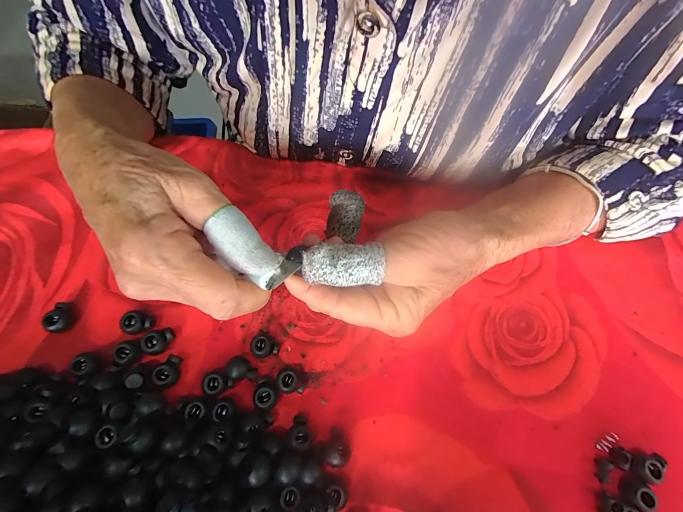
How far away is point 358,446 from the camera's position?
195 mm

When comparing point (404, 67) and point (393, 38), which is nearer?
point (393, 38)

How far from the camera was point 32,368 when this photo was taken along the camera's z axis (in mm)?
197

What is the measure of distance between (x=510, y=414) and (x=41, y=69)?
1.242 feet

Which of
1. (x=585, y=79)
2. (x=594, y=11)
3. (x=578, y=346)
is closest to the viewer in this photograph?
(x=594, y=11)

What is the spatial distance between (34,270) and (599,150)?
0.401m

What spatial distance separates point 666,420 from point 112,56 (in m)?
0.443

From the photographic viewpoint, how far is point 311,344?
0.717 ft

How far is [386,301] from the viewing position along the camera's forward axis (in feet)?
0.577

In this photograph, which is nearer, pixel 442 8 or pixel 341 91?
pixel 442 8

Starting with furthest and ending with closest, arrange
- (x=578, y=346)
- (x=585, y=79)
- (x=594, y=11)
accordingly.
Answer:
(x=578, y=346) > (x=585, y=79) > (x=594, y=11)

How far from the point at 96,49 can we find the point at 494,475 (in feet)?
1.224

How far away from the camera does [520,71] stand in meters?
0.172

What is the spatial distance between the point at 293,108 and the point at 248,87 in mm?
41

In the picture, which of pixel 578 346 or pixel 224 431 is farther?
pixel 578 346

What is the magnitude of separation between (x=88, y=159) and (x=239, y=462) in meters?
0.172

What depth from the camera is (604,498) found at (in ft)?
0.602

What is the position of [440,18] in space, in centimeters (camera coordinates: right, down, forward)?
(4.9, -11.6, 15.5)

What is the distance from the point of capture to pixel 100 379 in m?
0.190

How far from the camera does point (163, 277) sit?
136 mm

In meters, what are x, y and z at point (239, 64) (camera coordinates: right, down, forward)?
(-0.064, -0.121, 0.199)

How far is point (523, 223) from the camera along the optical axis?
0.646ft

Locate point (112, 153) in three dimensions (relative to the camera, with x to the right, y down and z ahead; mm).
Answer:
(-108, -48, 148)
